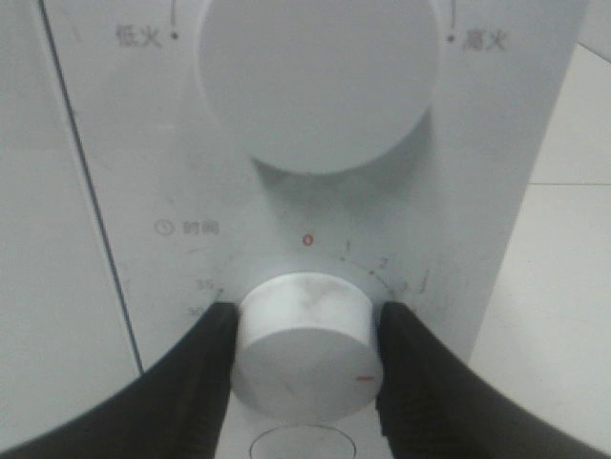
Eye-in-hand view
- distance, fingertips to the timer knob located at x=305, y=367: 13 mm
